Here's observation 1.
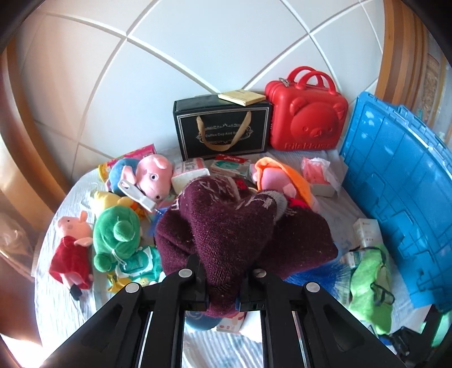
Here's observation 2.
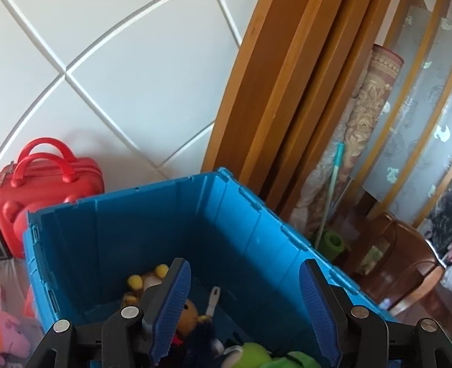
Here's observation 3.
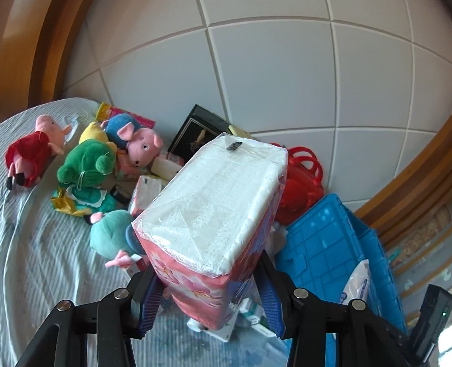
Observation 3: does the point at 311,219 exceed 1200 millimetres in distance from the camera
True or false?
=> false
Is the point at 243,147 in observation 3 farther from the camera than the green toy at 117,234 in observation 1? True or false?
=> false
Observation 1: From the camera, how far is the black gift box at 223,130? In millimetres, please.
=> ~485 millimetres
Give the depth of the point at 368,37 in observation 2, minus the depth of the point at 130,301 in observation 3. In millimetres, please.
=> 602 millimetres
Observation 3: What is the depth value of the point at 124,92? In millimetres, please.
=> ~659 millimetres
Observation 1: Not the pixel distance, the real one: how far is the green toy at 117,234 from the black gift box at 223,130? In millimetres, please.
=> ~388 millimetres
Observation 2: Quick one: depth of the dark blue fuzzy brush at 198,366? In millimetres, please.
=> ~376 millimetres
